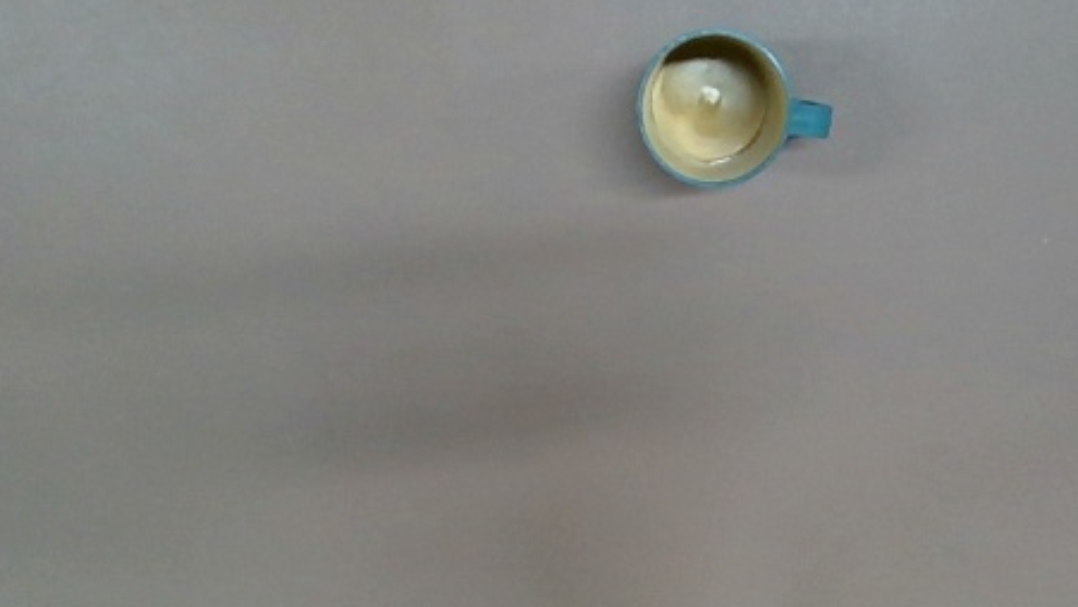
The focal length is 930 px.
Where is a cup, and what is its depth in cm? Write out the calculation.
Position in the image: (720, 113)
Endpoints: (688, 35), (761, 169)
Size in pixels = sqrt((761 - 688)^2 + (169 - 35)^2) = 153 px
True size ≈ 9.3 cm
Depth = focal length * true size / size in pixels = 930 * 9.3 / 153 = 56.5 cm
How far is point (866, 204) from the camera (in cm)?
58.8
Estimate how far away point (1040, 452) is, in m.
0.638
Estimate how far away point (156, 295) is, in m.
0.619
